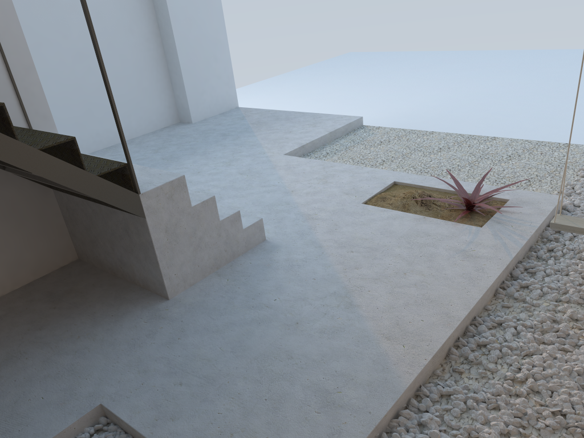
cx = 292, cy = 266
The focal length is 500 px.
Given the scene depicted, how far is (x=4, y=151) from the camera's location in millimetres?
2288

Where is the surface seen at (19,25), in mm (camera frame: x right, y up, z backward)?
(-1745, 1542, -3226)

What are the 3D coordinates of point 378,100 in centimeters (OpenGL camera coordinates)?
(181, 346, -1051)

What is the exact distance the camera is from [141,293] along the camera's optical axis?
3.36 metres

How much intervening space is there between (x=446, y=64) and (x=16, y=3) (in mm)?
10556

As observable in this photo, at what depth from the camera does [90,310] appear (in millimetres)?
3247

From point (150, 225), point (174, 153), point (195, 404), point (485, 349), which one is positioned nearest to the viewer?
point (195, 404)

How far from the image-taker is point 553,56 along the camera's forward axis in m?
12.4

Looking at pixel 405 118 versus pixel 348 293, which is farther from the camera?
pixel 405 118

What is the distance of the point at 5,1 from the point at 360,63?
13.1 meters

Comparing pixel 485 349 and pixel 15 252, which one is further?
pixel 15 252

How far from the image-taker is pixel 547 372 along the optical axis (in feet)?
7.93

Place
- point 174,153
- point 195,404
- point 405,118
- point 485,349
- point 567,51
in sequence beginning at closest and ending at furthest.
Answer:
point 195,404 → point 485,349 → point 174,153 → point 405,118 → point 567,51

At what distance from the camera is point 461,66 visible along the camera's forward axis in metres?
12.6

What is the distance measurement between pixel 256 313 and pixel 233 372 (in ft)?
1.65

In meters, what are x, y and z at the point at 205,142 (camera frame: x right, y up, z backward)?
(-1.11, 1.58, -6.41)

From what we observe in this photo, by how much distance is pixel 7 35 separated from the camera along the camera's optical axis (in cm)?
319

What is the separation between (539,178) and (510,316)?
2201mm

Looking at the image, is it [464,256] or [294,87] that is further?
[294,87]

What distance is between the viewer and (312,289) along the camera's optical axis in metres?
3.16

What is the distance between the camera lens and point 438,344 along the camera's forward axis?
258cm

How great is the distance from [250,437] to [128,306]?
145cm

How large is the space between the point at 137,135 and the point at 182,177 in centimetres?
447
